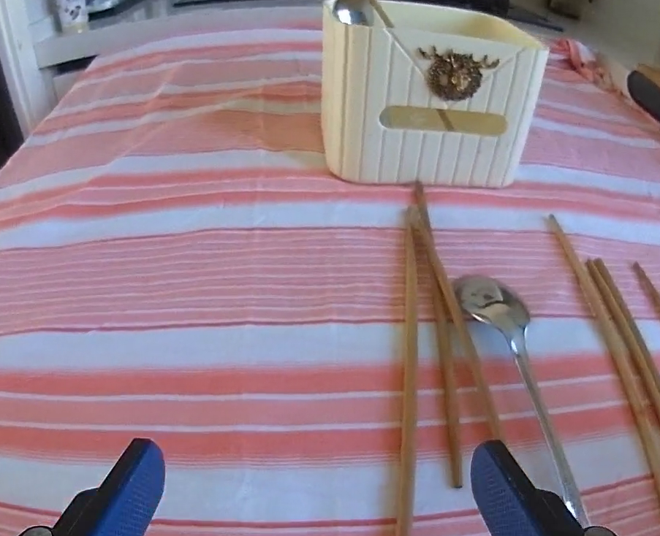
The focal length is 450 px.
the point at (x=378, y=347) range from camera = 23 cm
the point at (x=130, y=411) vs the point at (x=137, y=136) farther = the point at (x=137, y=136)
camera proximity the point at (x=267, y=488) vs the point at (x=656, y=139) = the point at (x=267, y=488)
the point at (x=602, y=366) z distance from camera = 22 cm
